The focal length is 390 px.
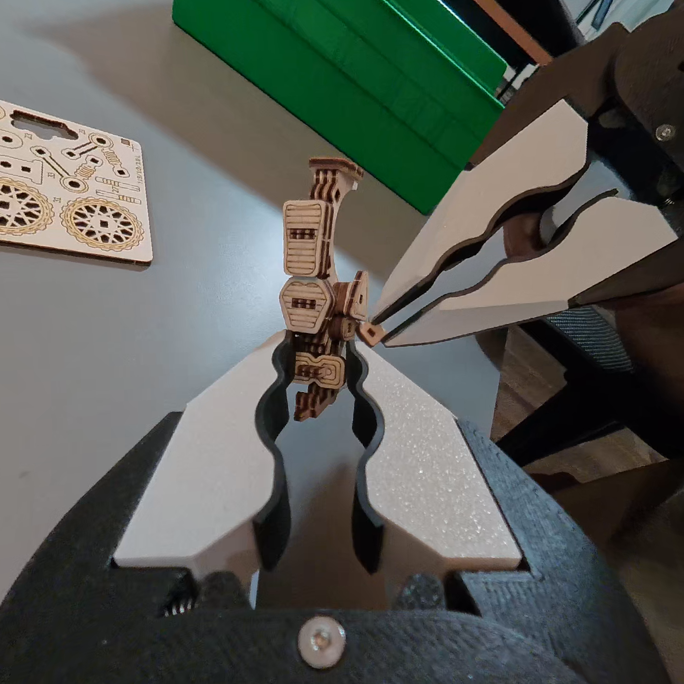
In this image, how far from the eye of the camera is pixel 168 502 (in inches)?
2.73

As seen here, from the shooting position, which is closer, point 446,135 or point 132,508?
point 132,508

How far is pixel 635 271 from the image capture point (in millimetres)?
139

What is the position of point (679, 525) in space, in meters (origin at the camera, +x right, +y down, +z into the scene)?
(0.186, 0.103, 0.215)

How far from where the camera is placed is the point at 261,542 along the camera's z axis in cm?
6.6

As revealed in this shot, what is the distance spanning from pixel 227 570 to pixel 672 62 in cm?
20.1

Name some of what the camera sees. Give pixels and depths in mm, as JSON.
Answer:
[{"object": "green box", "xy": [316, 35], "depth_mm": 314}, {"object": "table", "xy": [13, 414], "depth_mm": 126}, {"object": "partly built wooden model", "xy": [316, 282], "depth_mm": 130}]

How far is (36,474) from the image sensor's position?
12.0 centimetres

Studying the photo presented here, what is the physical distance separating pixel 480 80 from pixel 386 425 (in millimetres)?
515

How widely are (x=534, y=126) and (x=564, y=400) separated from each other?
30.6 centimetres

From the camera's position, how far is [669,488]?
0.807ft

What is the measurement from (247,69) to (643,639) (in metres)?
0.413

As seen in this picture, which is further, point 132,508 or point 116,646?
point 132,508

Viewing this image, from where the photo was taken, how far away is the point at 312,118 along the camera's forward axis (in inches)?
14.03

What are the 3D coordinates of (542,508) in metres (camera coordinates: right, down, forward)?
(0.037, 0.031, 0.071)

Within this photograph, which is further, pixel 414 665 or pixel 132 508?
pixel 132 508

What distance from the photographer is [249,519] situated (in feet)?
0.217

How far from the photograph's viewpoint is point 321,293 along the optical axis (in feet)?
0.428
